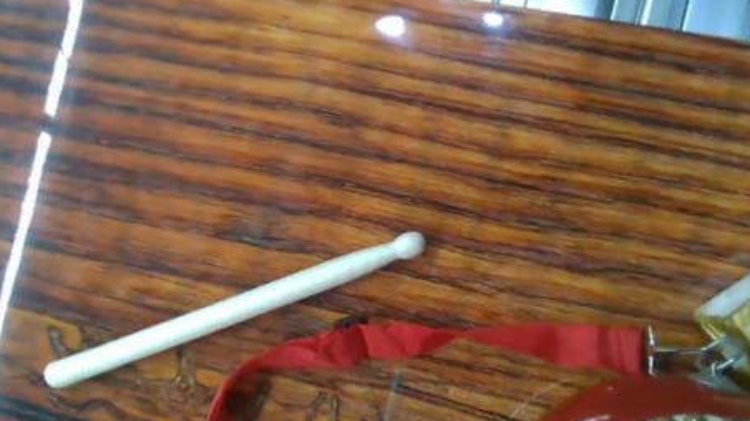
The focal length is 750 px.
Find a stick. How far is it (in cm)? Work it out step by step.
Location: (93, 362)
Edge pixels: (47, 379), (424, 240)
Span in pixels = √((424 - 47)² + (379 - 240)²) = 402 px
Real span ≈ 22.5 cm
Depth = focal length × real span / span in pixels = 750 × 22.5 / 402 = 42.0 cm
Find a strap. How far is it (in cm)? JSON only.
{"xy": [583, 345], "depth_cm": 40.9}
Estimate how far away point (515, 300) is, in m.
0.417
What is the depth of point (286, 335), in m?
0.425
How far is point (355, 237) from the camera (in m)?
0.423
